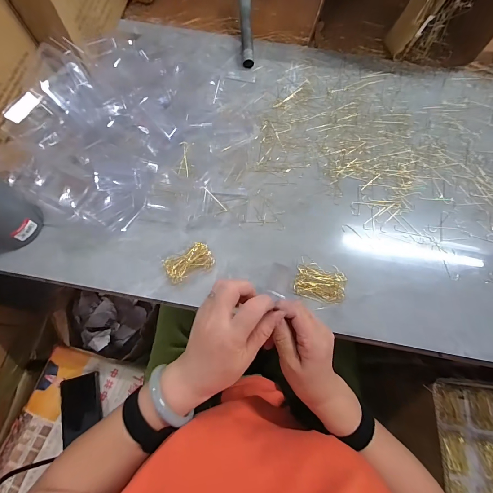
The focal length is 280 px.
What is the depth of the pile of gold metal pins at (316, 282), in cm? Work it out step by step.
Opposite edges: (294, 278), (345, 289)
Physical size ~ 7.9 cm
Size in pixels = sqrt((345 - 294)**2 + (289 - 278)**2) = 52 px
Distance = focal length * physical size / size in pixels = 280 * 7.9 / 52 = 42.5 cm
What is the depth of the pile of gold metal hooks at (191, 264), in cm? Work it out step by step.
Opposite edges: (165, 273), (211, 252)
Physical size ~ 7.7 cm
Size in pixels = sqrt((211 - 165)**2 + (273 - 252)**2) = 51 px
Distance = focal length * physical size / size in pixels = 280 * 7.7 / 51 = 42.3 cm
